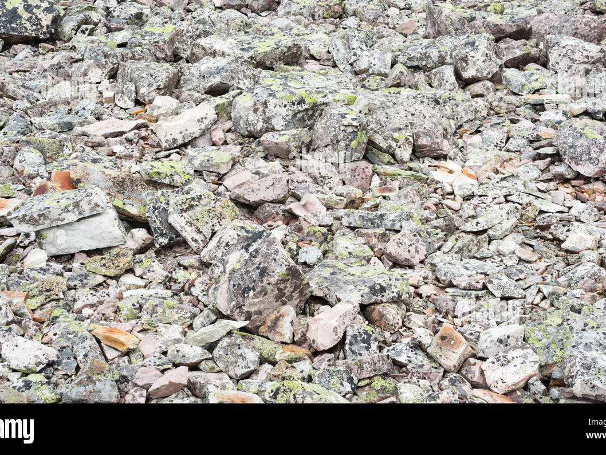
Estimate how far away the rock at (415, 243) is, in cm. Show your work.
Edges: (392, 261), (433, 229)
Real size ~ 34.1 cm
Apparent size = sqrt((433 - 392)**2 + (261 - 229)**2) = 52 px
Focal length ~ 600 px
Distance = focal length * real size / apparent size = 600 * 34.1 / 52 = 393.5 cm
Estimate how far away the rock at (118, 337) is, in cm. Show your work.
Edges: (94, 328), (136, 347)
Real size ~ 24.1 cm
Apparent size = sqrt((136 - 94)**2 + (347 - 328)**2) = 46 px
Distance = focal length * real size / apparent size = 600 * 24.1 / 46 = 314.3 cm
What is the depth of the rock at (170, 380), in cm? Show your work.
Edges: (148, 394), (188, 373)
Real size ~ 21.8 cm
Apparent size = sqrt((188 - 148)**2 + (394 - 373)**2) = 45 px
Distance = focal length * real size / apparent size = 600 * 21.8 / 45 = 290.7 cm
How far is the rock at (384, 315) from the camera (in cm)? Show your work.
Edges: (363, 313), (405, 313)
Real size ~ 23.3 cm
Apparent size = 405 - 363 = 42 px
Distance = focal length * real size / apparent size = 600 * 23.3 / 42 = 332.9 cm
